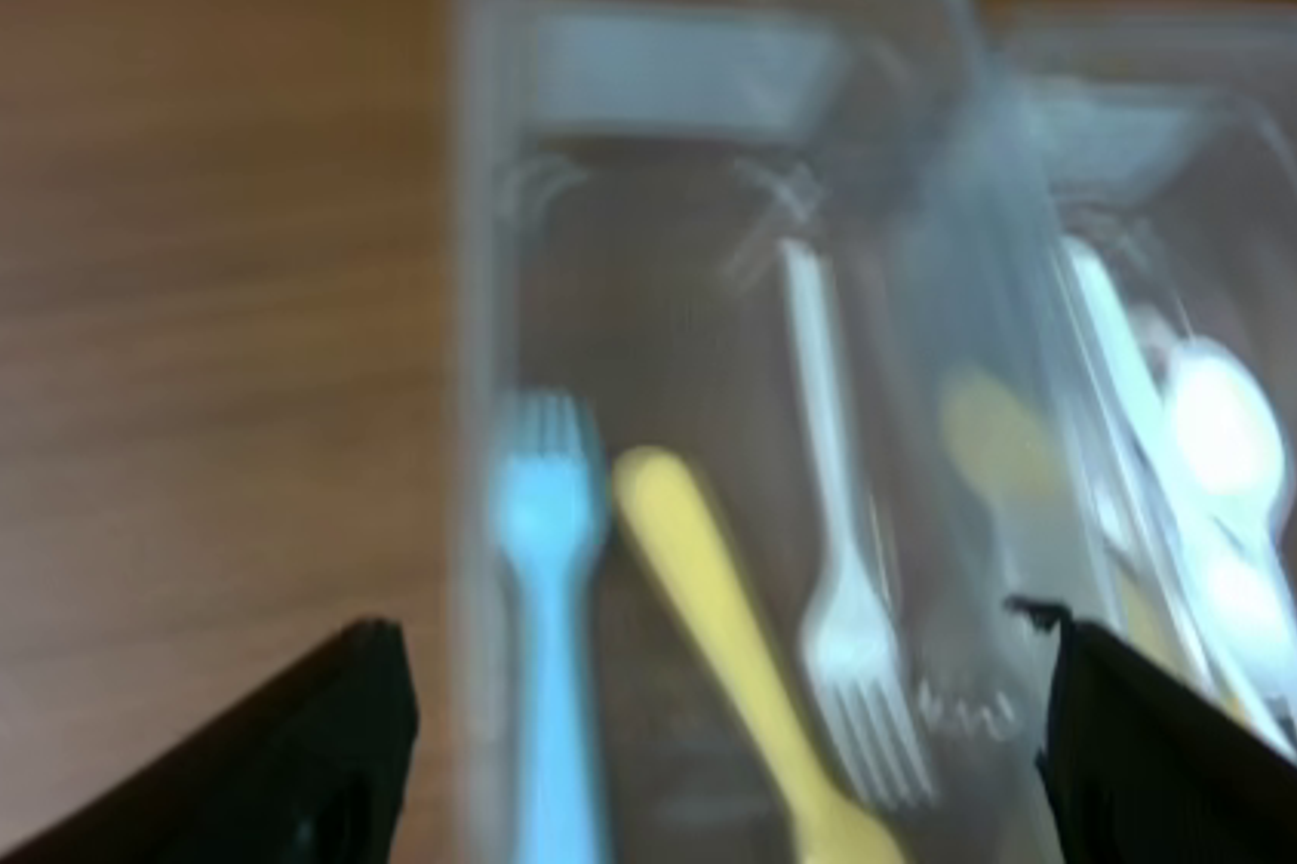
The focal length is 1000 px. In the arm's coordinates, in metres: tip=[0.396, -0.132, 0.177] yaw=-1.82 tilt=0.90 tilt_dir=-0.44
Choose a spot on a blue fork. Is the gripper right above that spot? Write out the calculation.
Blue fork: at (554, 508)
Where the gripper would land: (558, 724)
Error right in the image ~ -0.006 m
Error up in the image ~ 0.057 m
Image right, in the arm's axes = (cos(yaw), sin(yaw)) = (cos(-1.82), sin(-1.82)) = (-0.247, -0.969)
Image up, in the arm's axes = (-sin(yaw), cos(yaw)) = (0.969, -0.247)
Move = error right * image right + error up * image up = -0.006 * (-0.247, -0.969) + 0.057 * (0.969, -0.247) = (0.057, -0.008) m
Target = tip + move = (0.396, -0.132) + (0.057, -0.008) = (0.453, -0.140) m
Distance to move = sqrt(0.057**2 + (-0.008)**2) = 0.058 m
Lined up (within 0.02 m)? 0.058 >= 0.02, so no
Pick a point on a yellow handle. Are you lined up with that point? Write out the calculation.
Yellow handle: at (662, 499)
Where the gripper would land: (558, 724)
Error right in the image ~ 0.024 m
Error up in the image ~ 0.062 m
Image right, in the arm's axes = (cos(yaw), sin(yaw)) = (cos(-1.82), sin(-1.82)) = (-0.247, -0.969)
Image up, in the arm's axes = (-sin(yaw), cos(yaw)) = (0.969, -0.247)
Move = error right * image right + error up * image up = 0.024 * (-0.247, -0.969) + 0.062 * (0.969, -0.247) = (0.054, -0.039) m
Target = tip + move = (0.396, -0.132) + (0.054, -0.039) = (0.450, -0.171) m
Distance to move = sqrt(0.054**2 + (-0.039)**2) = 0.067 m
Lined up (within 0.02 m)? 0.067 >= 0.02, so no
